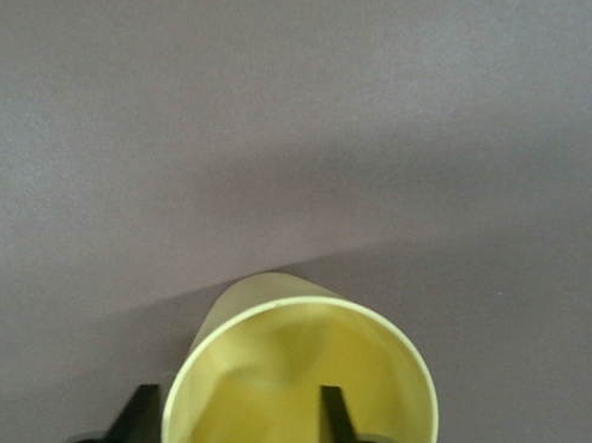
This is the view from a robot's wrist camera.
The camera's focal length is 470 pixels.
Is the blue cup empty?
The cup is yellow, not blue
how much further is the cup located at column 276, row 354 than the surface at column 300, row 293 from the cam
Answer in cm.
7.0 cm.
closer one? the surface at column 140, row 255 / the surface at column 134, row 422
The surface at column 134, row 422.
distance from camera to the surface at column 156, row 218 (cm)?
18.9 cm.
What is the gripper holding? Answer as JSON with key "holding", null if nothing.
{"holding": null}
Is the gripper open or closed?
Open, fingers apart
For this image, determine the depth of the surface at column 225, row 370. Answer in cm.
19.0 cm.
